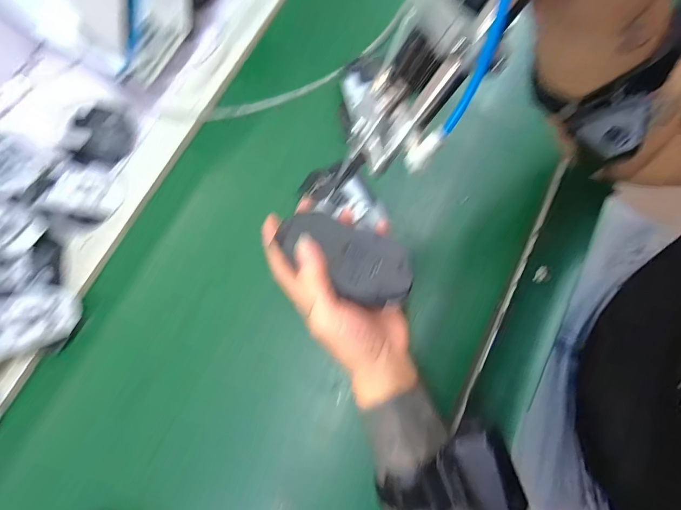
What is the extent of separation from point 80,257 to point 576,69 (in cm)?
48.6

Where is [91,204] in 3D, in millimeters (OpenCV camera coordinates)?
(-287, -58, 413)

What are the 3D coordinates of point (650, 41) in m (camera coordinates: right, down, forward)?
(0.164, -0.113, 0.190)

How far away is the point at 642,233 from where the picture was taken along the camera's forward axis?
1.605 ft

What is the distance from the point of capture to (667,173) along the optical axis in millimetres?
291

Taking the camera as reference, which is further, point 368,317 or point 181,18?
point 181,18

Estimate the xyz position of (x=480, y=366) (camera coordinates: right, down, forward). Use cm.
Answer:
(13.1, 10.4, 33.7)

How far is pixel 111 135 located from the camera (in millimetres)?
432

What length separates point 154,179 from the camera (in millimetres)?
447

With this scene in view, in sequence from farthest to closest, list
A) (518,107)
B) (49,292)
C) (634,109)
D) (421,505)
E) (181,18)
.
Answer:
1. (181,18)
2. (49,292)
3. (518,107)
4. (421,505)
5. (634,109)

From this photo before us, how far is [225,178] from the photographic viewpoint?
0.429 metres

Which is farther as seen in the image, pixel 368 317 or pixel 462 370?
pixel 462 370

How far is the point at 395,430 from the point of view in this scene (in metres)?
0.257

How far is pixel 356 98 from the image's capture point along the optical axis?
1.309 ft

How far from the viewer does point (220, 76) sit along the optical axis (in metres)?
0.474

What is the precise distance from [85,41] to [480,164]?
1.740 feet

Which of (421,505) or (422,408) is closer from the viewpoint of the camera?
(421,505)

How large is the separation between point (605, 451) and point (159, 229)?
50.2cm

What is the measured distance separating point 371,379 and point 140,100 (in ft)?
1.440

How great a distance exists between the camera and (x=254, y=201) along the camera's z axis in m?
0.438

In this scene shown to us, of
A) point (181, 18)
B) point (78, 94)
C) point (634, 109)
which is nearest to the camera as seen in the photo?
point (634, 109)

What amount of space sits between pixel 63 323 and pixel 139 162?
0.203 metres

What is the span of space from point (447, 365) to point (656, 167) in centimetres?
27.0
